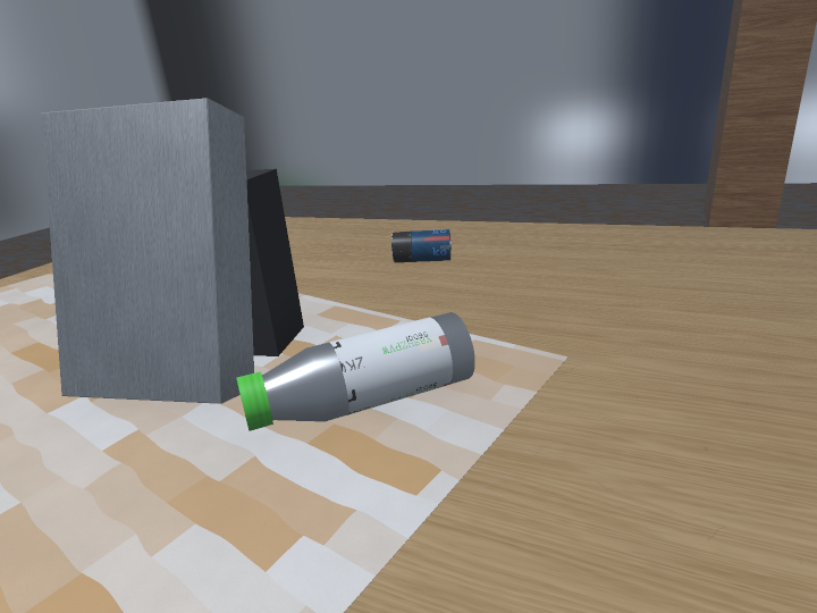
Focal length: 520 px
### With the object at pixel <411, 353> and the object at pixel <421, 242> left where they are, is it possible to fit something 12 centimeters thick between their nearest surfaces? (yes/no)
yes

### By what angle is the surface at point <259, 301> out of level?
90°

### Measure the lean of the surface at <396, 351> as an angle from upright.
47°

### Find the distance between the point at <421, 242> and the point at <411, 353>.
26 centimeters

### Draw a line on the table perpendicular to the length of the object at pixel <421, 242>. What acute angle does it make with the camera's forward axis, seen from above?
6°

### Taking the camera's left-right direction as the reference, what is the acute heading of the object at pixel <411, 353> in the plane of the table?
23°

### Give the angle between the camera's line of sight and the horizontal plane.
23°

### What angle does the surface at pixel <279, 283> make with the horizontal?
90°

